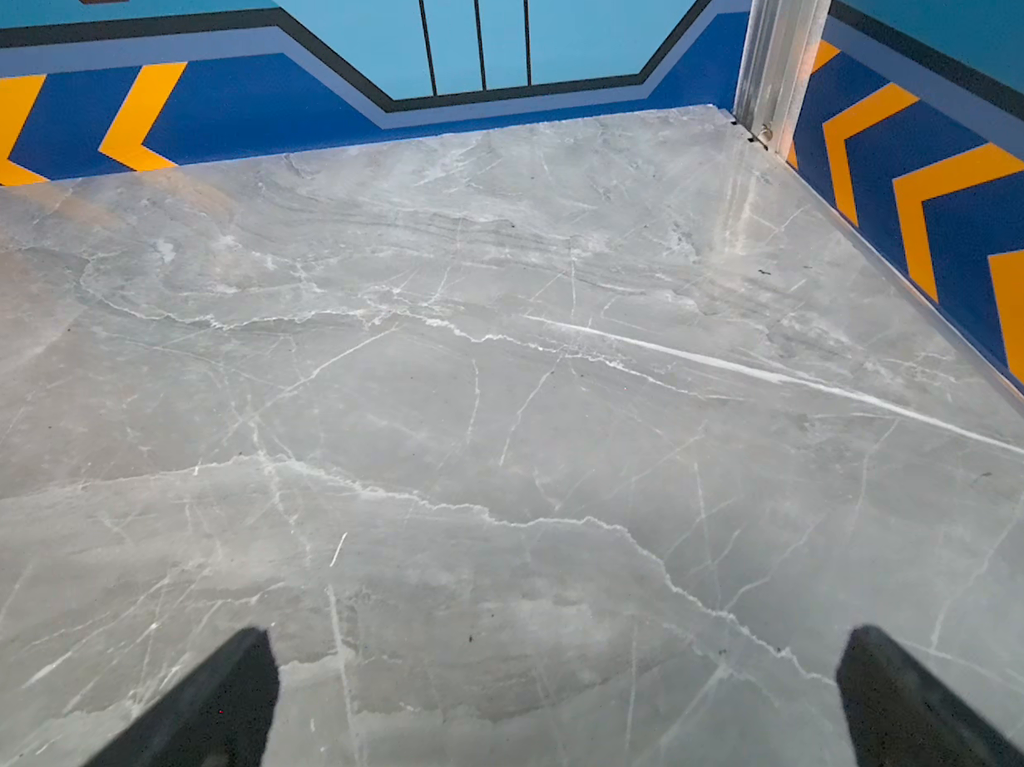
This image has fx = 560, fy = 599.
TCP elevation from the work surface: 8.5 cm
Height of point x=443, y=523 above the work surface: 0.0 cm
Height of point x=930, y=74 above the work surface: 5.9 cm
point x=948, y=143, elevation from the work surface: 3.4 cm
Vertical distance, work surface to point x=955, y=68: 6.8 cm
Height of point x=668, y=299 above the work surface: 0.0 cm
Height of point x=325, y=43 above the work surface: 5.5 cm
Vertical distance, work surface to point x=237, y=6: 8.0 cm
